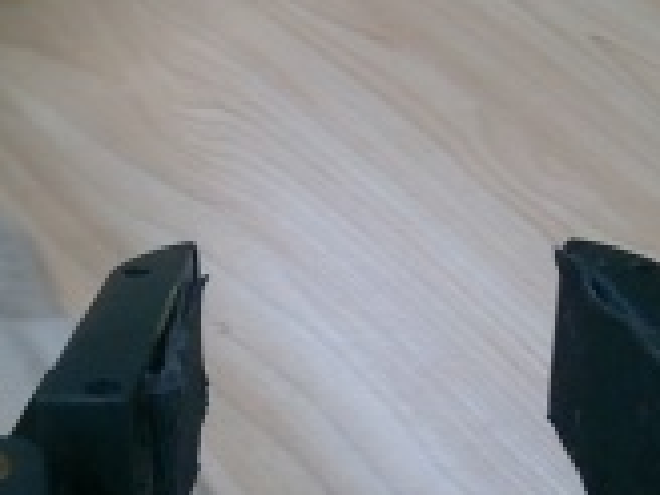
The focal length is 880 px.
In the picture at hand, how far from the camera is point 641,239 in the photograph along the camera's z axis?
0.889 ft

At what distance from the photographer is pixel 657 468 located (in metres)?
0.076

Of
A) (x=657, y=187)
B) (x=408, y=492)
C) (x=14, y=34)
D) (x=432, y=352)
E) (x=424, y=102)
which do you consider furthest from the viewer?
(x=14, y=34)

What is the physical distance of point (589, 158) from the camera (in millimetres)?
293

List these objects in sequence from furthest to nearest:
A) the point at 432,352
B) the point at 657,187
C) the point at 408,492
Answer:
the point at 657,187 > the point at 432,352 > the point at 408,492

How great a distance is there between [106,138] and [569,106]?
16.1 centimetres

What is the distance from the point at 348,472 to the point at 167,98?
0.506ft

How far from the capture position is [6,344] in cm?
19.7

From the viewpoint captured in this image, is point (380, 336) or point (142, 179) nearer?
point (380, 336)

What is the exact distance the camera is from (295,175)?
287 millimetres

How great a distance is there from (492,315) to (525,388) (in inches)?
0.97

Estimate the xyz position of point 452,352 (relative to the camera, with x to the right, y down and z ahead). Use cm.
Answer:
(3.4, 2.9, 24.5)

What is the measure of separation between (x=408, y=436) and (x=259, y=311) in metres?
0.056

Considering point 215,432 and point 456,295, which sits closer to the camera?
point 215,432

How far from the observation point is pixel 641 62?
1.066ft

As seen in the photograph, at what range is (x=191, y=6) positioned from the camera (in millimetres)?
345

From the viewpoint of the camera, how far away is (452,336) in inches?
9.76

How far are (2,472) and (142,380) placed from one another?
0.013 m

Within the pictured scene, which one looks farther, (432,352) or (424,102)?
(424,102)

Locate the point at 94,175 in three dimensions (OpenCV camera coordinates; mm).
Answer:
(-78, -24, 287)

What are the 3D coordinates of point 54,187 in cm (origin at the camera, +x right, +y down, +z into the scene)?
(-9.0, -2.0, 28.3)

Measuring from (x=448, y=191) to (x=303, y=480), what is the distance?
0.109 meters

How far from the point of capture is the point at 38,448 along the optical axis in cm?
6.9
